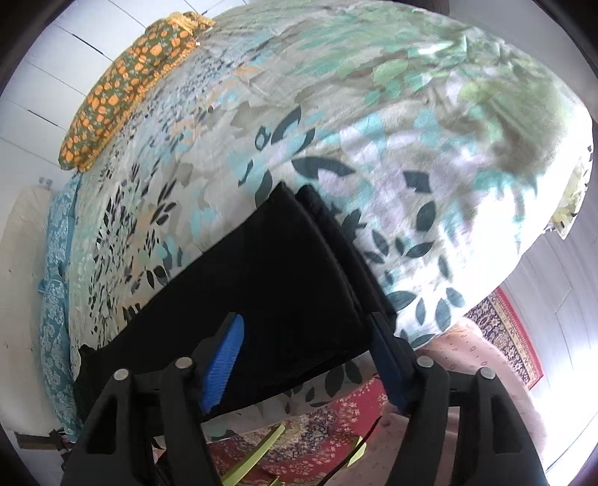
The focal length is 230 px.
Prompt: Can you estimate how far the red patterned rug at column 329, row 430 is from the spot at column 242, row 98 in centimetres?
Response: 80.4 cm

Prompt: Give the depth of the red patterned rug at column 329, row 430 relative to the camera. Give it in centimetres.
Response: 51.7 cm

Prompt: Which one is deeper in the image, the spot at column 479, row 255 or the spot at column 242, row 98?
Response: The spot at column 242, row 98

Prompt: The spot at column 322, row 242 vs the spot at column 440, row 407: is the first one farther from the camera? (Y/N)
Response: Y

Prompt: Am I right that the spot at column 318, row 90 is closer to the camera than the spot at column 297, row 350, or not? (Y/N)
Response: N

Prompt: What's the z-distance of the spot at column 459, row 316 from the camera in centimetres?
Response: 13.9 cm

